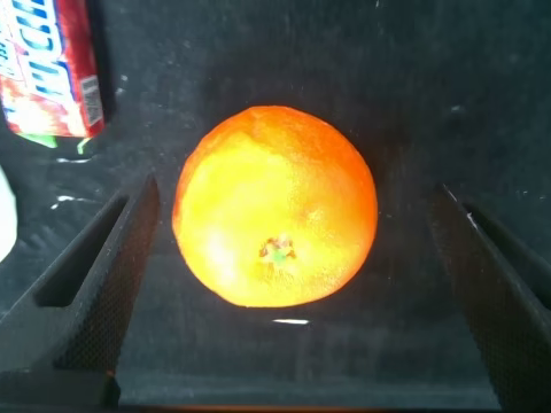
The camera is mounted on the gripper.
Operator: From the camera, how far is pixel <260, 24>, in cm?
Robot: about 13.1 cm
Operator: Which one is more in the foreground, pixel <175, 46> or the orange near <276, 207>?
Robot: the orange near <276, 207>
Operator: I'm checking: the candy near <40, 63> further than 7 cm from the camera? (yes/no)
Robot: yes
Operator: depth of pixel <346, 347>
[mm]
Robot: about 220 mm
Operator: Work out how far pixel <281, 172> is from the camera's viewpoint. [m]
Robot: about 0.109 m
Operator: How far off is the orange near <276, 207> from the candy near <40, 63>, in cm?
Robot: about 9.0 cm
